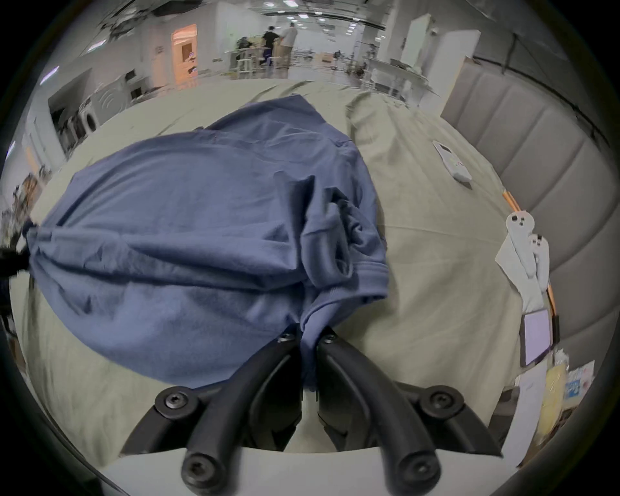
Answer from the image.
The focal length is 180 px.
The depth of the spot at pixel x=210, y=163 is 0.18 metres.
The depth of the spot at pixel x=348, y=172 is 0.16 metres.
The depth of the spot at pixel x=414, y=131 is 0.32 metres.
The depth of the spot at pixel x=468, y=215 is 0.19 metres.
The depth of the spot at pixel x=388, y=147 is 0.24 metres.
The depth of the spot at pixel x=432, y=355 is 0.10 metres.
